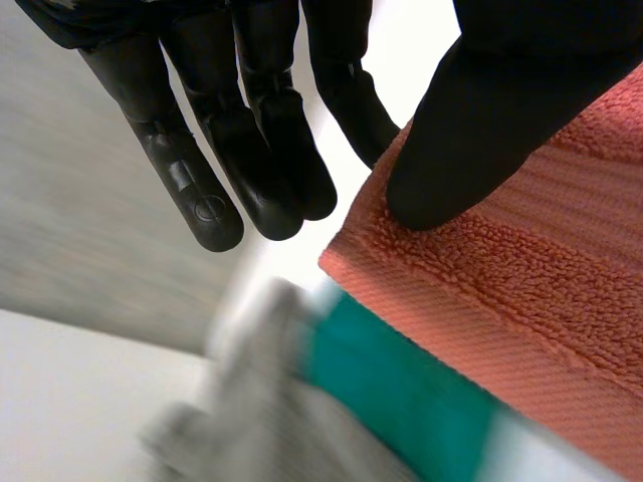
Looking through the camera, pixel <117, 247> is about 22 inches away.
Of pixel <210, 464> and pixel <129, 192>, the shallower in depth is pixel <210, 464>.
The depth of pixel <196, 462> is 12 inches.
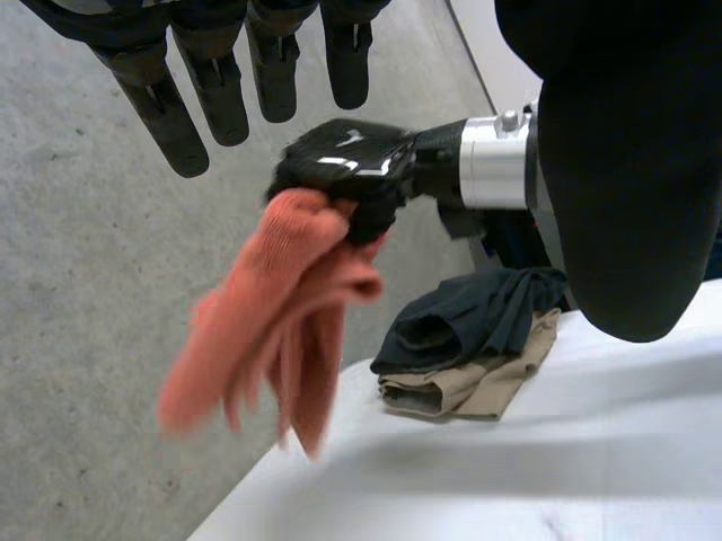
Looking through the camera, pixel <33, 30> is about 26 inches away.
The depth of pixel <15, 189> is 23 inches.
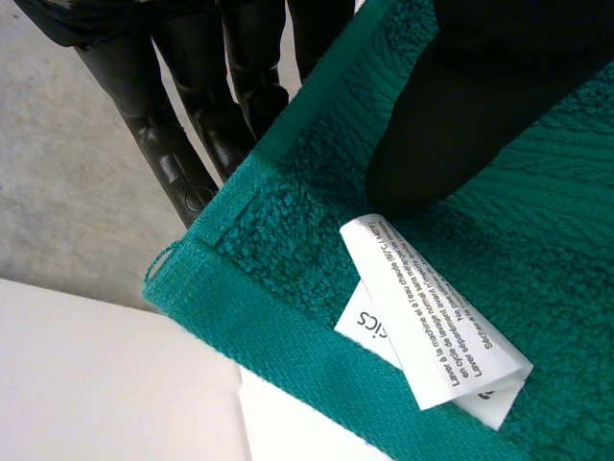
Looking through the camera, pixel <129, 365> is about 17 inches away.
The depth of pixel <71, 254> is 21 inches.
